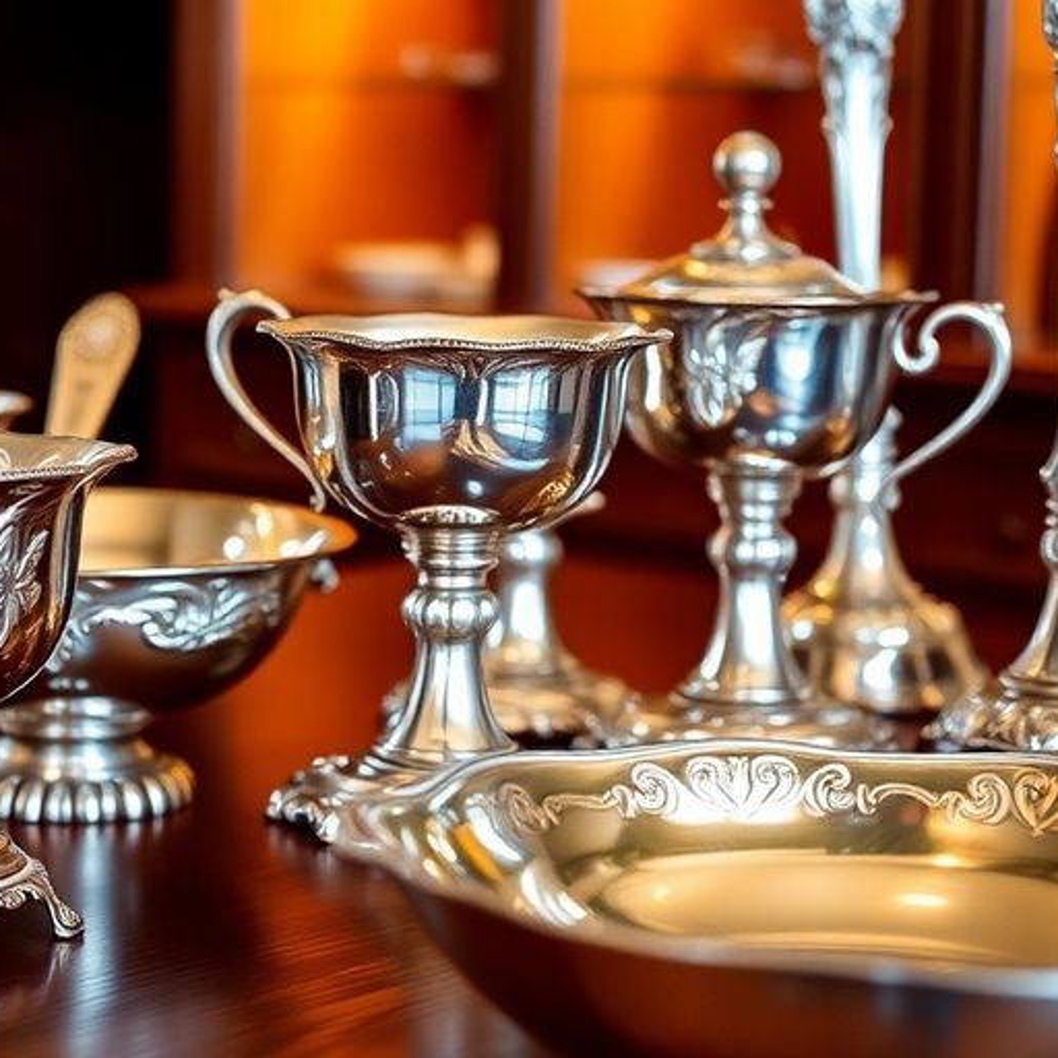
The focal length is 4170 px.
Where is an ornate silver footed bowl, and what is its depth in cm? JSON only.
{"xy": [767, 434], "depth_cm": 153.1}
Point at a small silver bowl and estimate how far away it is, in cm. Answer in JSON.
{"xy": [145, 649], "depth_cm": 144.4}
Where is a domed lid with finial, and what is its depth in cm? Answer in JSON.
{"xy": [744, 244], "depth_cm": 154.9}
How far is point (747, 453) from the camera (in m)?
1.540
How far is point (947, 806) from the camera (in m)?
1.327
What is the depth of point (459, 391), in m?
1.379
